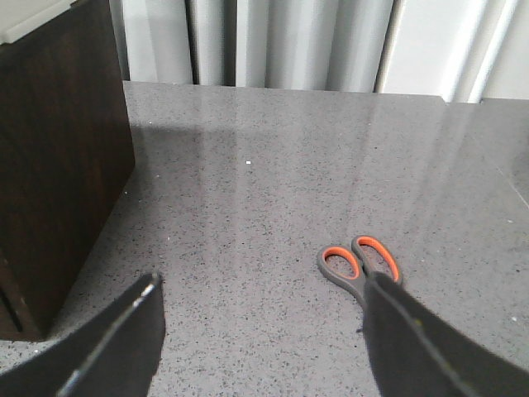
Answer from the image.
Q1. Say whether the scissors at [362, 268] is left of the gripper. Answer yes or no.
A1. no

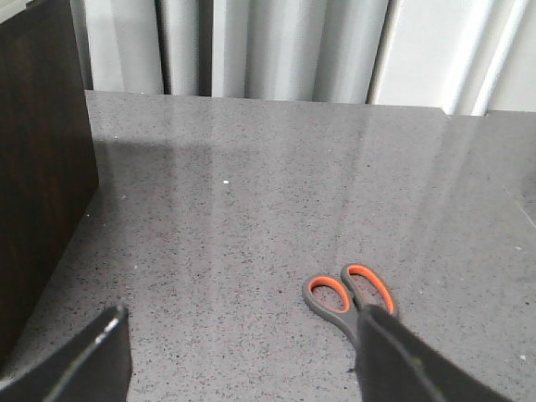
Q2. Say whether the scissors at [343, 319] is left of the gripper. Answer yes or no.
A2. no

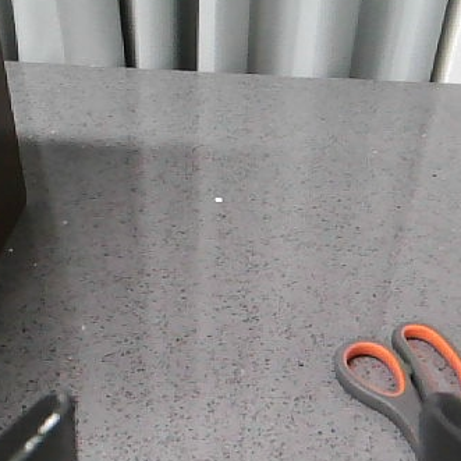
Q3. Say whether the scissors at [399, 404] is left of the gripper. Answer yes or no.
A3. no

